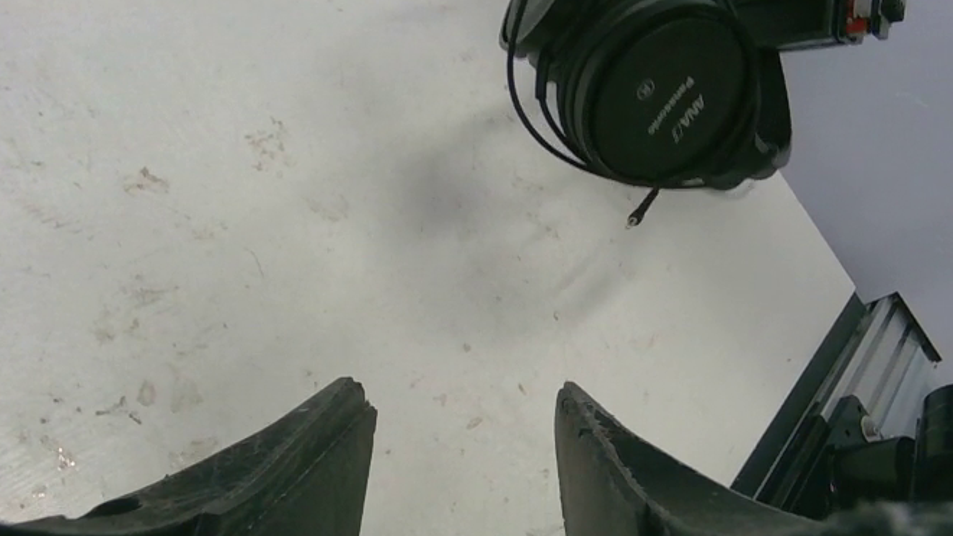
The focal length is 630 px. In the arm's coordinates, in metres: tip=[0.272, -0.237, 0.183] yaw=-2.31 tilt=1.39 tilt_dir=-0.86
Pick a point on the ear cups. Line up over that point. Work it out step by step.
Ear cups: at (668, 94)
Spot straight below the gripper: (264, 501)
Gap right in the image ≈ 0.068 m
Gap up in the image ≈ 0.116 m
Image right, in the arm's axes = (cos(yaw), sin(yaw)) = (cos(-2.31), sin(-2.31)) = (-0.674, -0.739)
Image up, in the arm's axes = (-sin(yaw), cos(yaw)) = (0.739, -0.674)
Move = gap right × image right + gap up × image up = 0.068 × (-0.674, -0.739) + 0.116 × (0.739, -0.674) = (0.040, -0.128) m
New position = tip + move = (0.272, -0.237) + (0.040, -0.128) = (0.312, -0.365) m
Length of the move = √(0.040² + (-0.128)²) = 0.134 m
Lined up to begin with (within 0.02 m)? 0.134 ≥ 0.02, so no
